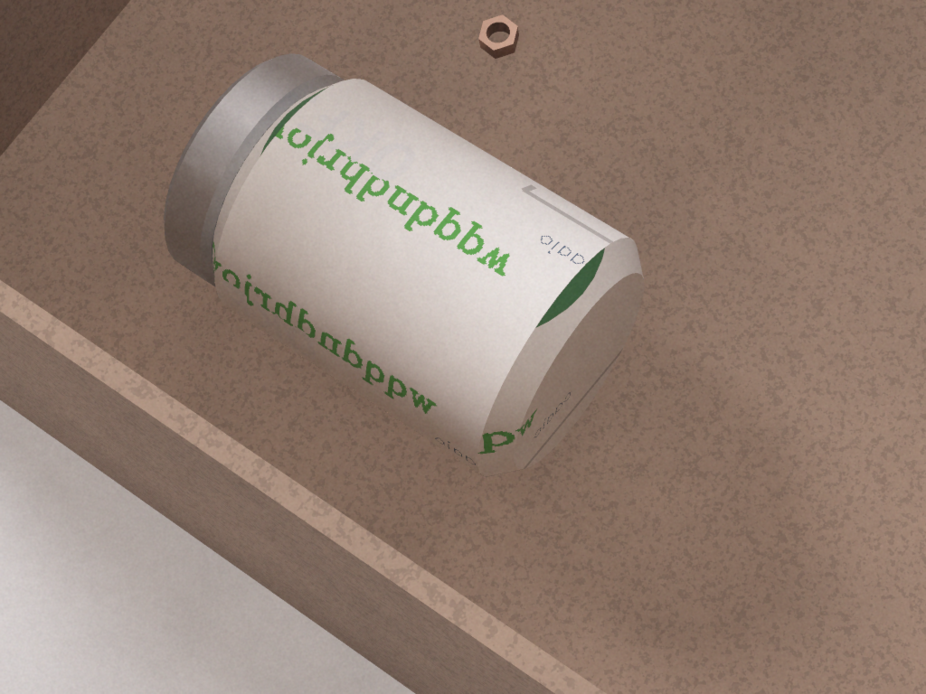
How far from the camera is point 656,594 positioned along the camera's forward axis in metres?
0.464

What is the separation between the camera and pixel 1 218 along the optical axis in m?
0.521

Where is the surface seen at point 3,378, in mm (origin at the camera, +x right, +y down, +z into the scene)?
(-105, 7, 439)

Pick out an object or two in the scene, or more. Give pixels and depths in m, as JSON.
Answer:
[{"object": "jar", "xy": [403, 261], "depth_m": 0.432}]

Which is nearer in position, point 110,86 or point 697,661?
point 697,661

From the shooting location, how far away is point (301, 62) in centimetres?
46.8

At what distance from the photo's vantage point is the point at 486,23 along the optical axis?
51.9 centimetres

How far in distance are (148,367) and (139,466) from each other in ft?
0.304

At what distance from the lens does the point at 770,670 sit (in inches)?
17.90

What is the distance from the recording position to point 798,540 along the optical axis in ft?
1.525

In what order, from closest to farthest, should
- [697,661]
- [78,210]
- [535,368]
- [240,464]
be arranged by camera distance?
1. [240,464]
2. [535,368]
3. [697,661]
4. [78,210]

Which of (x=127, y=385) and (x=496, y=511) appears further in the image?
(x=496, y=511)

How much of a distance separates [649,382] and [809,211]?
0.204 ft

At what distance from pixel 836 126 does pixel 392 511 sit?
0.505ft

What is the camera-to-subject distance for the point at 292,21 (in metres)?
0.532

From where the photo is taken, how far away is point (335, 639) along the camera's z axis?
0.472m

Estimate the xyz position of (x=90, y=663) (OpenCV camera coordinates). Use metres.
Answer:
(-0.092, 0.079, 0.477)

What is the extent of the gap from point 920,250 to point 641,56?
91 mm
